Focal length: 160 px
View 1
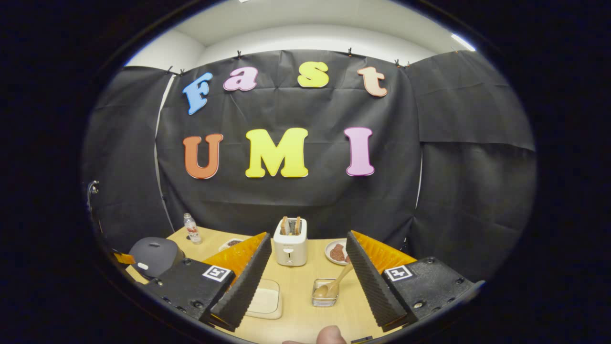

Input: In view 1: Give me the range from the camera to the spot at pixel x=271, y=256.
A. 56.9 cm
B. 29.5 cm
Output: A
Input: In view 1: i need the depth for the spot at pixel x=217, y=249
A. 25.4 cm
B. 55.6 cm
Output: B
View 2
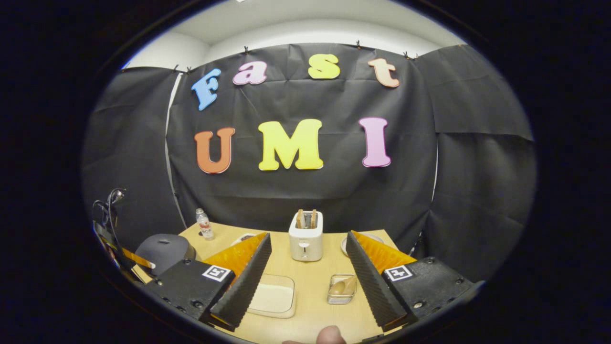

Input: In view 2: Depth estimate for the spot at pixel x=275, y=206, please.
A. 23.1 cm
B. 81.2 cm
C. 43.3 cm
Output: B
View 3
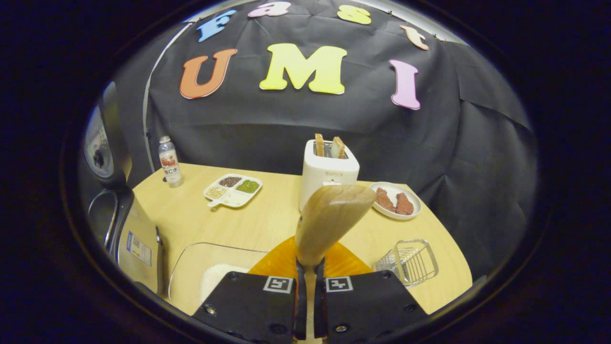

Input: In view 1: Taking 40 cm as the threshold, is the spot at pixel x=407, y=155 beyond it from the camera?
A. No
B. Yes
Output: B
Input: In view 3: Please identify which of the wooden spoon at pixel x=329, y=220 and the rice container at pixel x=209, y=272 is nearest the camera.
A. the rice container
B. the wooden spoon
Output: B
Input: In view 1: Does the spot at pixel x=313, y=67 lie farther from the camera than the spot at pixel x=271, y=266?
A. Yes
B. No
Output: A
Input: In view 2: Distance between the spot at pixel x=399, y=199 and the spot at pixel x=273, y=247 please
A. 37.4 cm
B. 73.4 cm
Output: B
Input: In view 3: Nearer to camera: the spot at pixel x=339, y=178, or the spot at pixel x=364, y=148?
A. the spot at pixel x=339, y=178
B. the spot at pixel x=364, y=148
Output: A
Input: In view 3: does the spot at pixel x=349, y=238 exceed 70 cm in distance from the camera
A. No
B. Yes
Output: A
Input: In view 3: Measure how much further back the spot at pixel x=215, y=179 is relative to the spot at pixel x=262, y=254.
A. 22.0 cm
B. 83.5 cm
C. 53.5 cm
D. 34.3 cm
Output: A
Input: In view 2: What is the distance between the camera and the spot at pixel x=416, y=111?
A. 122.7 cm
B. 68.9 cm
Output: B
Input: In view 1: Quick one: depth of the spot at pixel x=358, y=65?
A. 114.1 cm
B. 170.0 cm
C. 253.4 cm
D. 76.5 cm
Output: D
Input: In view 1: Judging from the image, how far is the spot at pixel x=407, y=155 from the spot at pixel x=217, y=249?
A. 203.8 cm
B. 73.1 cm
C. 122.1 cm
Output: C
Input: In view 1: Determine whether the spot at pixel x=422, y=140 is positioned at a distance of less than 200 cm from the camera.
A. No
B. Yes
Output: B
